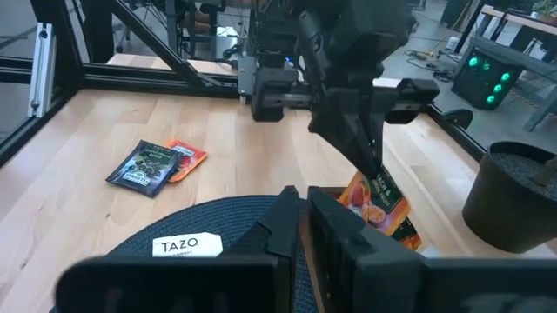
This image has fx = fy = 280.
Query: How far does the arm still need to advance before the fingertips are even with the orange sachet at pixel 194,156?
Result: 277mm
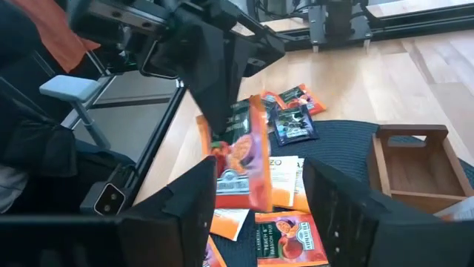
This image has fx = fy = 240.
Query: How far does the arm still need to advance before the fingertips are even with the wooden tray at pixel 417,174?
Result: 167mm
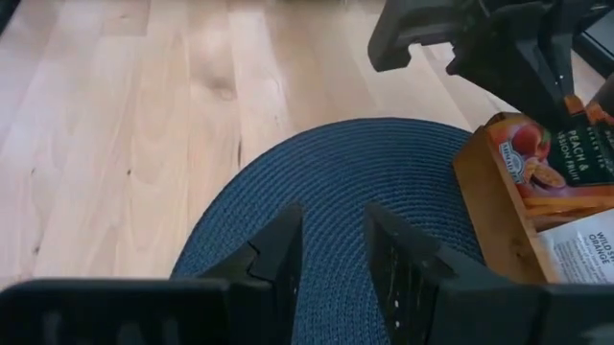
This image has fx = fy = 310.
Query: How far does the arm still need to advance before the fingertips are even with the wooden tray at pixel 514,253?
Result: 78mm
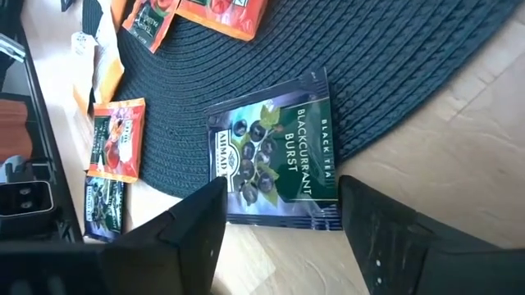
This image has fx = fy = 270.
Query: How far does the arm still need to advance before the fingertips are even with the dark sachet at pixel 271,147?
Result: 19mm
